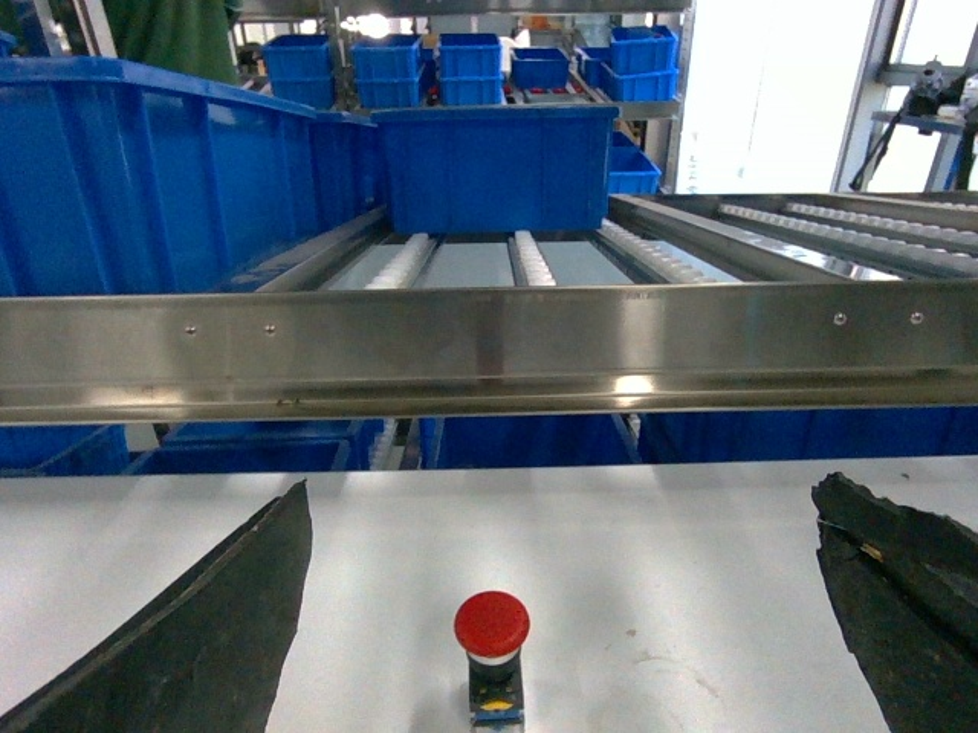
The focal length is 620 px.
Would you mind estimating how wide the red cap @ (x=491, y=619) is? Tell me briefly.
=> From the image, the width of the red cap @ (x=491, y=619) is estimated at 37 millimetres.
